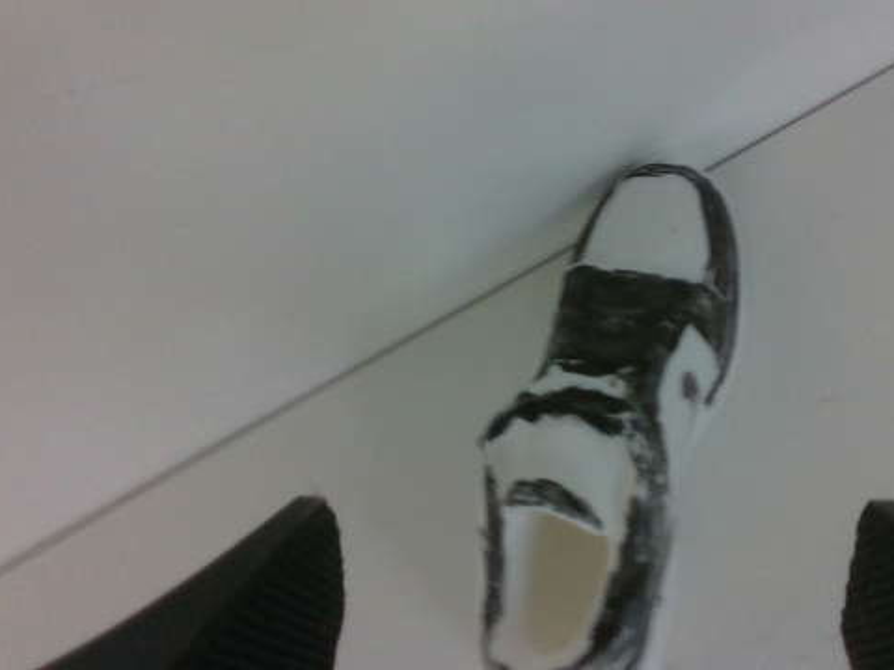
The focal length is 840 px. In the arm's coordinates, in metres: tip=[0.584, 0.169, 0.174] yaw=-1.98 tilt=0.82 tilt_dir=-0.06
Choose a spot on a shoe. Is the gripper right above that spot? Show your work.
Shoe: at (606, 428)
Spot straight below the gripper: (743, 631)
Error right in the image ≈ -0.019 m
Error up in the image ≈ 0.042 m
Image right, in the arm's axes = (cos(yaw), sin(yaw)) = (cos(-1.98), sin(-1.98)) = (-0.398, -0.917)
Image up, in the arm's axes = (-sin(yaw), cos(yaw)) = (0.917, -0.398)
Move = error right × image right + error up × image up = -0.019 × (-0.398, -0.917) + 0.042 × (0.917, -0.398) = (0.046, 0.001) m
New position = tip + move = (0.584, 0.169) + (0.046, 0.001) = (0.630, 0.170) m
Length of the move = √(0.046² + 0.001²) = 0.046 m
Lined up (within 0.02 m)? 0.046 ≥ 0.02, so no
